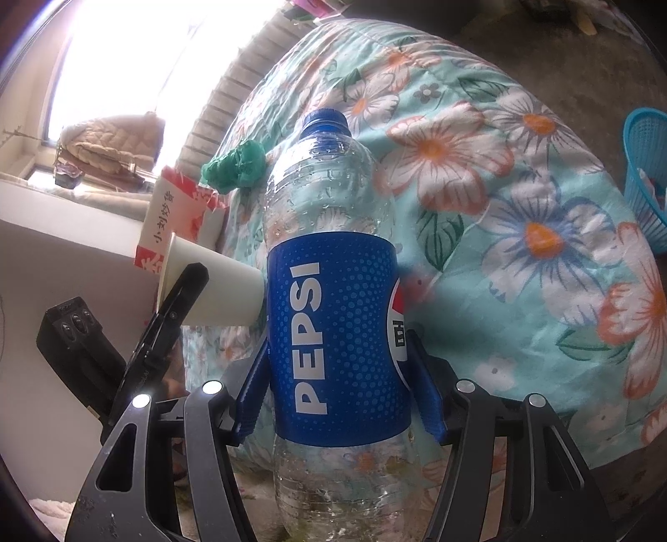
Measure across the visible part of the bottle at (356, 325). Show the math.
Actual size ≈ 5.3 cm
Edge pixels: (269, 331), (403, 322)
Apparent size = sqrt((403 - 269)^2 + (331 - 322)^2) = 134 px
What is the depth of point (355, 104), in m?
0.184
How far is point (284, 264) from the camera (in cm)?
9.8
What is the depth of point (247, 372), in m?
0.086
